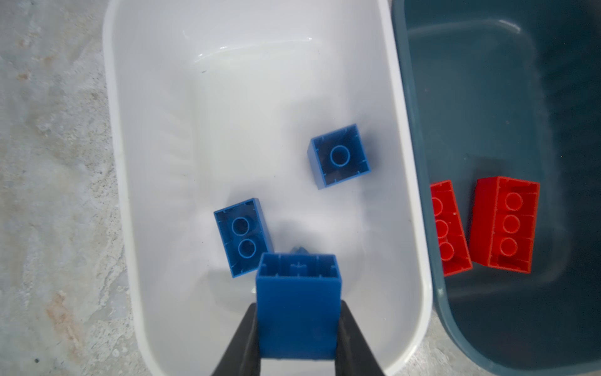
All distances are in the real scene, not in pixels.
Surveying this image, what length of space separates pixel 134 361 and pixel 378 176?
0.243m

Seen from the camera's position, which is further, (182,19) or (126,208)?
(182,19)

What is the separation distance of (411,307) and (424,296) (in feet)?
0.035

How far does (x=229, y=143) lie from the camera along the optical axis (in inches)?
7.10

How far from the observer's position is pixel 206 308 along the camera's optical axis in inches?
6.51

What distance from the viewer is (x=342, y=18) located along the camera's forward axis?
151mm

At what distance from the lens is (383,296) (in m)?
0.144

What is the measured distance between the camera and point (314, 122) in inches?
7.09

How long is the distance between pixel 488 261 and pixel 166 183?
0.241 m

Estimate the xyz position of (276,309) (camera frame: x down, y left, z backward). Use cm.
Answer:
(4.1, 0.7, -7.9)

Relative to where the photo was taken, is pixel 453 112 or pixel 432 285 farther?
pixel 453 112

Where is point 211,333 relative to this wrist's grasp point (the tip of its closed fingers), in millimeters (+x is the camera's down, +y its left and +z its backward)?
(44, 60, -58)

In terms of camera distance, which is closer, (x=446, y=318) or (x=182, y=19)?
(x=446, y=318)

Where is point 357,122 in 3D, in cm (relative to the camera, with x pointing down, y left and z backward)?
(-5.3, -5.0, -17.1)

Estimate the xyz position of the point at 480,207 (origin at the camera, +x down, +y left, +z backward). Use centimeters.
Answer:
(1.2, -14.9, -17.0)

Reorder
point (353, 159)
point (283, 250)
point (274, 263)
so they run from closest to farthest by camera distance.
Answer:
point (274, 263) < point (353, 159) < point (283, 250)

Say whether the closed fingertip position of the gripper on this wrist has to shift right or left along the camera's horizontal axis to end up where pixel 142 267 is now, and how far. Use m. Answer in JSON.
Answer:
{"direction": "left", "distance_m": 0.085}

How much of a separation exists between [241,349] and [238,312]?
12.1 centimetres

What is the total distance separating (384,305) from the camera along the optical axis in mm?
140

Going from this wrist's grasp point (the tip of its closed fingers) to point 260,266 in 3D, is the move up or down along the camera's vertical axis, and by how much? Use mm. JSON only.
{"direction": "up", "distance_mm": 24}

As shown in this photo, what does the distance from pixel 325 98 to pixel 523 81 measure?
17.2 centimetres

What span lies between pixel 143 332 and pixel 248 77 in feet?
0.593

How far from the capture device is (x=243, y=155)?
0.591ft

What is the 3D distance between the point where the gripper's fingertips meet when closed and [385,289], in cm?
8.2

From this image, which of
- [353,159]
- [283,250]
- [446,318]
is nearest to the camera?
[446,318]

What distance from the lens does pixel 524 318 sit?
0.149m

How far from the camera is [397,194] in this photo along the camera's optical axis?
0.127 metres
